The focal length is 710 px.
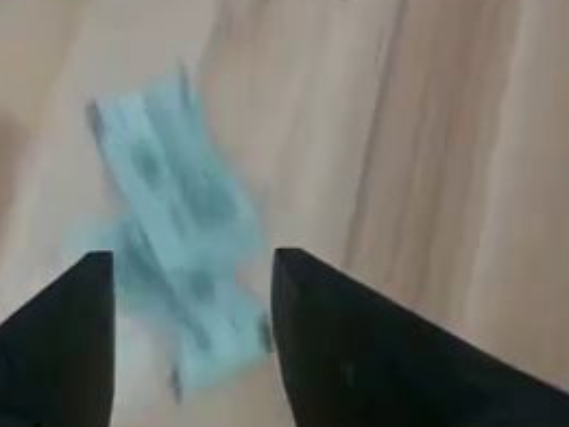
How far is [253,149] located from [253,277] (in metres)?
0.038

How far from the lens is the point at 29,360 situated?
2.64 inches

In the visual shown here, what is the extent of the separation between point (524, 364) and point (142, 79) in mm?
133

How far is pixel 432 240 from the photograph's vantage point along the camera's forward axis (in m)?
0.210

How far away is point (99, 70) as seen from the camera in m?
0.216

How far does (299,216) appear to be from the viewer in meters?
0.210

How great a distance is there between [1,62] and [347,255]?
0.410 feet

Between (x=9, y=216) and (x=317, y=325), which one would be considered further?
(x=9, y=216)

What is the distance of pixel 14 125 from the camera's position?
0.212m

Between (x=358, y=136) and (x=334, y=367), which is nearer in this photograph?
(x=334, y=367)

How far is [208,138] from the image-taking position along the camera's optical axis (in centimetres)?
21.3

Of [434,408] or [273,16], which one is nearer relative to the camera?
[434,408]

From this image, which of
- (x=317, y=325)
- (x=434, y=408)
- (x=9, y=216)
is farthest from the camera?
(x=9, y=216)

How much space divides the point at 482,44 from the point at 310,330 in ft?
0.509

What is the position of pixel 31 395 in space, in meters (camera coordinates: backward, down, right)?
(-0.061, 0.016, -0.022)

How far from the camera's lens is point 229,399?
0.199 meters

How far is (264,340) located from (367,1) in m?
0.108

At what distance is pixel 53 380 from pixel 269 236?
14.5 cm

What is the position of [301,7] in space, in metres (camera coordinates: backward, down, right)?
(-0.222, -0.064, 0.005)

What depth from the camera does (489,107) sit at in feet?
0.715

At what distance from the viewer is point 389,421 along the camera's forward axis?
0.245ft

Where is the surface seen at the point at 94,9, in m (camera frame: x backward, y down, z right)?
(-0.221, -0.067, -0.062)

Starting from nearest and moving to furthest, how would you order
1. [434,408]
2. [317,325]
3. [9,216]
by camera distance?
[434,408], [317,325], [9,216]
